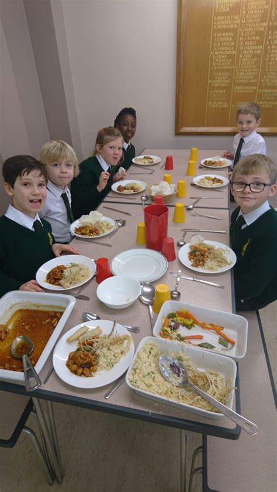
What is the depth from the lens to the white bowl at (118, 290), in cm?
127.0
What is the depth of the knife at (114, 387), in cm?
92.0
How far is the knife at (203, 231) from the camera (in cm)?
179.4
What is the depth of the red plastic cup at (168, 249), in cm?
149.3
